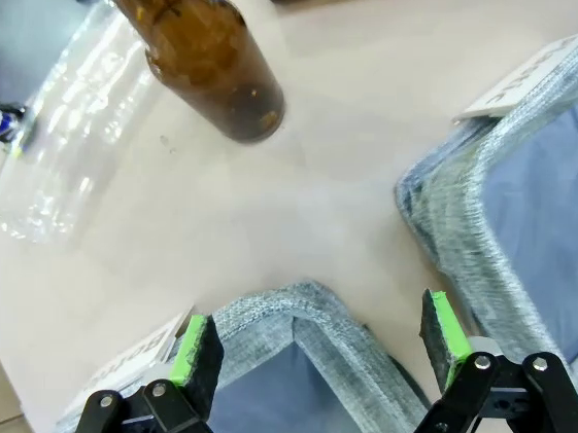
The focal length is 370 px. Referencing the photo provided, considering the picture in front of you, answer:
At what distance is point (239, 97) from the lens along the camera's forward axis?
0.664 feet

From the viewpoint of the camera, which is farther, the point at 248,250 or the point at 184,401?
the point at 248,250

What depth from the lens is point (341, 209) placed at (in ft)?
0.835

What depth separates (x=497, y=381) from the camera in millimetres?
83

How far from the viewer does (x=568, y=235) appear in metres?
0.215

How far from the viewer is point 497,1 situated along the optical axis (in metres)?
0.245

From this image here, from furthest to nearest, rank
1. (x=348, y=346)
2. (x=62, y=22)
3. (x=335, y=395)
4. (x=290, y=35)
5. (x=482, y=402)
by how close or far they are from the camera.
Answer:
(x=62, y=22)
(x=290, y=35)
(x=335, y=395)
(x=348, y=346)
(x=482, y=402)

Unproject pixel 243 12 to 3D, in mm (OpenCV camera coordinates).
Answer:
(-40, -174, 285)

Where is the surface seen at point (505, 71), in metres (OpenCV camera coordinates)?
(0.167, -0.113, 0.240)

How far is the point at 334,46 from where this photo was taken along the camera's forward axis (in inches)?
10.50

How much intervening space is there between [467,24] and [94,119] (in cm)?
33.3

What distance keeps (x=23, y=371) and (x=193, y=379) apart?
1.105 feet

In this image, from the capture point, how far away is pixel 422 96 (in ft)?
0.823

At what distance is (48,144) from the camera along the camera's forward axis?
1.024 feet

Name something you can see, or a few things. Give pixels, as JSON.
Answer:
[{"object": "crushed clear plastic bottle", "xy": [67, 125]}]

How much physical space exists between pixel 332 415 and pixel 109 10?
16.55 inches

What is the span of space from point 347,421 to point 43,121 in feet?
1.276

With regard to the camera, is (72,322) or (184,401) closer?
(184,401)
